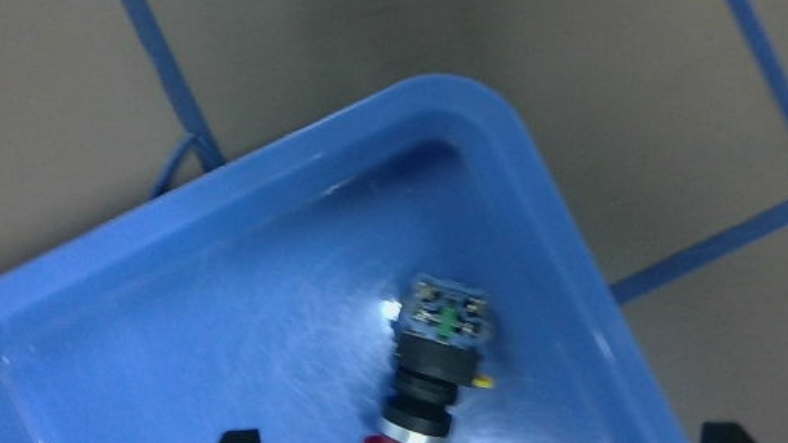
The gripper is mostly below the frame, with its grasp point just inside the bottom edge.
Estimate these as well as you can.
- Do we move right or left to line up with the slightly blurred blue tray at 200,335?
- Left.
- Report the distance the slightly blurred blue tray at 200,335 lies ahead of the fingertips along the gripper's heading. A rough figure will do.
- About 13 centimetres.
